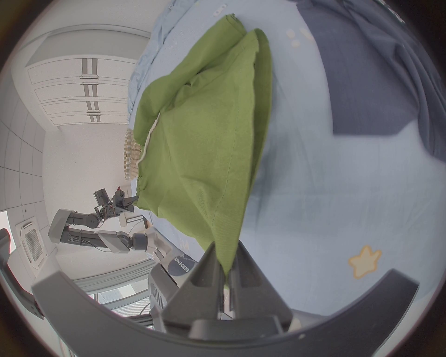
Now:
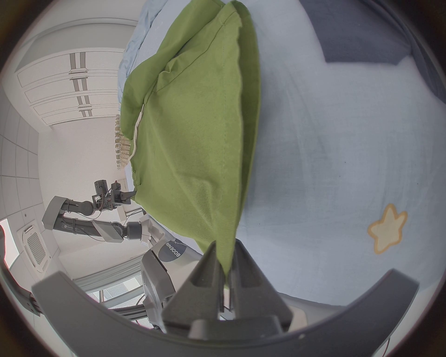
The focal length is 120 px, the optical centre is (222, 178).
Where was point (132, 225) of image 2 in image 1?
[138, 237]
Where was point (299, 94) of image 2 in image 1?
[305, 160]
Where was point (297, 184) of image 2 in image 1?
[296, 227]
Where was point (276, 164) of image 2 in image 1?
[281, 211]
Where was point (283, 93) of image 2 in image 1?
[293, 157]
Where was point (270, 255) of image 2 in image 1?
[272, 275]
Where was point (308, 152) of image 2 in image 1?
[306, 206]
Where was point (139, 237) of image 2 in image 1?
[144, 248]
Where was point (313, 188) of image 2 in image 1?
[307, 231]
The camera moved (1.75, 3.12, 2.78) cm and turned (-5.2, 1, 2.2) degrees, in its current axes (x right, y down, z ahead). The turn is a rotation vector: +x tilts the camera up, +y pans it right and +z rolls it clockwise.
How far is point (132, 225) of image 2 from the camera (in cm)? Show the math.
Same point in image 1: (138, 237)
Lens distortion: too large to triangulate
Depth ~ 41.5 cm
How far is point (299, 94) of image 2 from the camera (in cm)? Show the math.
Same point in image 1: (305, 160)
Lens distortion: too large to triangulate
Depth ~ 6.4 cm
